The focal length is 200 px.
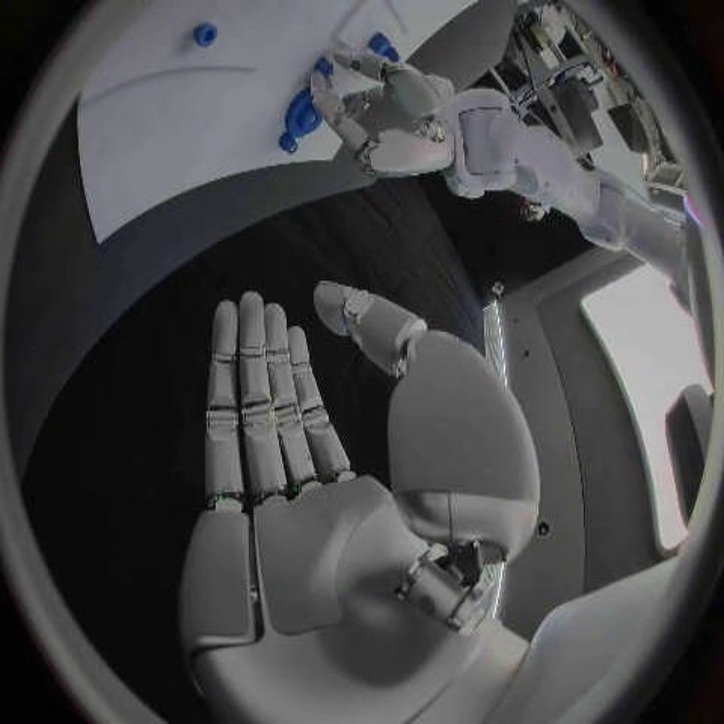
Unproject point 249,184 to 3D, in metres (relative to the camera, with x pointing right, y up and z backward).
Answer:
(-0.159, 0.206, -0.230)

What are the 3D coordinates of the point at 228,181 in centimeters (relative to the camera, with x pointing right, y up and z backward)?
(-16.7, 18.4, -19.1)

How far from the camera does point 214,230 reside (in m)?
0.237

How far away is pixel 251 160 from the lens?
18.9 centimetres

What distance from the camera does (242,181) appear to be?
0.696 ft

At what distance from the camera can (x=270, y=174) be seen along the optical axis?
249mm

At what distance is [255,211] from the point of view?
297mm

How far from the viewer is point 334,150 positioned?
0.314m

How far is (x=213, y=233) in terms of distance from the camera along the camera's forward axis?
0.239 metres

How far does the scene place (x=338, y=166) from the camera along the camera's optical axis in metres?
0.396

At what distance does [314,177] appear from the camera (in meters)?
0.361
